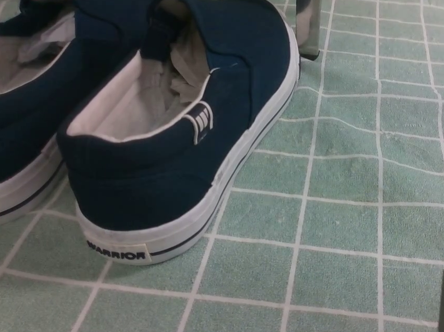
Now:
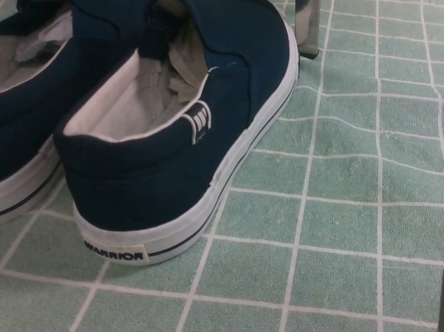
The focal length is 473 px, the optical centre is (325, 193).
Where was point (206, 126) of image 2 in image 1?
[208, 126]
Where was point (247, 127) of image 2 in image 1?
[248, 128]
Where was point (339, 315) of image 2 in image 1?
[340, 314]
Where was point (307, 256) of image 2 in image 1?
[308, 256]
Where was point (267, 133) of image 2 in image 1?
[268, 134]
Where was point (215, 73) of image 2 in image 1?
[217, 74]
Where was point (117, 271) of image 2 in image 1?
[119, 271]
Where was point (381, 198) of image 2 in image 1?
[381, 199]
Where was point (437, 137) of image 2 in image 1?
[437, 137]
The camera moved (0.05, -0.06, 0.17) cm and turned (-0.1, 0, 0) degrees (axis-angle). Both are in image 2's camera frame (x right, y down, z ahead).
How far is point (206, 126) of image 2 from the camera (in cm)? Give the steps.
In image 1: (208, 126)
Lens distortion: small
Corrected for the turn = (208, 126) rotated by (0.1, 0, 0) degrees = (208, 125)
Disparity in x = 208 − 206 = 2 px, too small to triangulate
Depth ≈ 25.7 cm
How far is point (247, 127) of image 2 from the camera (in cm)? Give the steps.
In image 1: (248, 128)
Lens distortion: small
Corrected for the turn = (248, 128) rotated by (0.1, 0, 0) degrees = (248, 127)
Disparity in x = 248 − 247 = 1 px, too small to triangulate
Depth ≈ 30.6 cm
